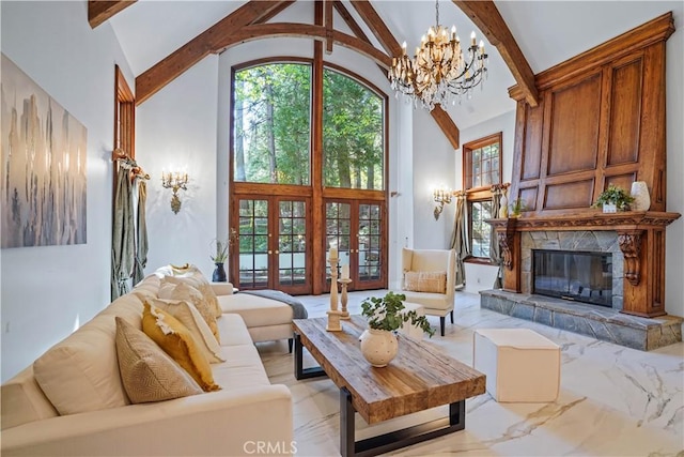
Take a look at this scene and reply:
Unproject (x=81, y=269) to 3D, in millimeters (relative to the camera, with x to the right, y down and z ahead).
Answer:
(-2139, 334, 2896)

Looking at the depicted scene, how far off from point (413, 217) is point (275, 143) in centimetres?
314

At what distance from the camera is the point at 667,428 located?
226 cm

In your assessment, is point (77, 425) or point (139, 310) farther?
point (139, 310)

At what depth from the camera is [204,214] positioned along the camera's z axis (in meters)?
5.76

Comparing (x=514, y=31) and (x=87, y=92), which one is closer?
(x=87, y=92)

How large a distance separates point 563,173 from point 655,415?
3585 millimetres

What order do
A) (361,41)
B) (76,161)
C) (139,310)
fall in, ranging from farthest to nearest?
(361,41)
(76,161)
(139,310)

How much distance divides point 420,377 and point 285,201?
17.0ft

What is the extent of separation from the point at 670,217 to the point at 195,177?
638 centimetres

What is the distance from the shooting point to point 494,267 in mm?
6637

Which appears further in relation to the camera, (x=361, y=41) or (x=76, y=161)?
(x=361, y=41)

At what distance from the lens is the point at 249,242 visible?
21.3 feet

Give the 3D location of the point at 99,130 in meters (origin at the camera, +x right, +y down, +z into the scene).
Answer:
(-2.32, -0.94, 3.38)

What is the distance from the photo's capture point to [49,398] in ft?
4.22

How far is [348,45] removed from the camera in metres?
6.43

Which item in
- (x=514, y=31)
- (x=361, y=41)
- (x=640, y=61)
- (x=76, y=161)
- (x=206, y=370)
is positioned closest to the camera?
(x=206, y=370)

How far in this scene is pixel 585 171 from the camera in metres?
4.87

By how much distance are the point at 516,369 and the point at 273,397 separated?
1.96 metres

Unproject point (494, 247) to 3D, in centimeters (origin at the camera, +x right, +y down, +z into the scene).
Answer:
(281, 36, 651)

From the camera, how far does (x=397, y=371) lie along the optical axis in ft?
6.87

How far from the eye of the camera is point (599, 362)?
11.3 feet

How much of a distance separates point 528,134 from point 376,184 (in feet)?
9.99
